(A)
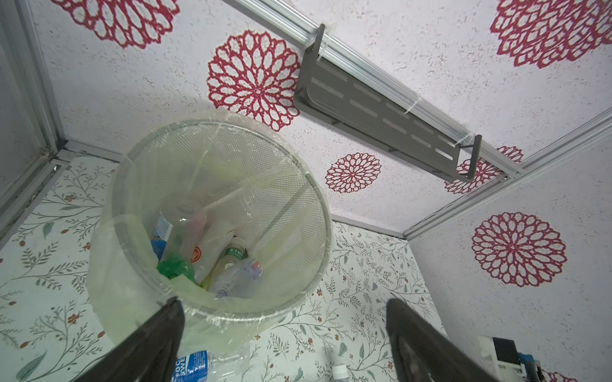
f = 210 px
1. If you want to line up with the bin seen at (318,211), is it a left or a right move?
From what I can see, right.
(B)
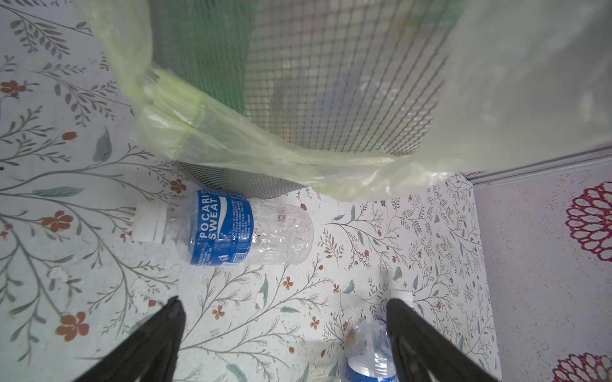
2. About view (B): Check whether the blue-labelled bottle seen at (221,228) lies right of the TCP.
nope
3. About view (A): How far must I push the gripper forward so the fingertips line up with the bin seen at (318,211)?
Approx. 0.219 meters.
